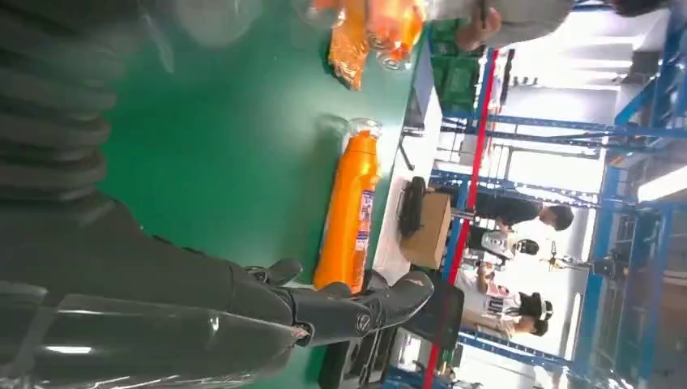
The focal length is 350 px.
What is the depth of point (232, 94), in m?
0.338
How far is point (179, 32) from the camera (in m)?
0.272
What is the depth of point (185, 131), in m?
0.294
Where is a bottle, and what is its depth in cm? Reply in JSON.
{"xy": [349, 219], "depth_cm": 54.4}
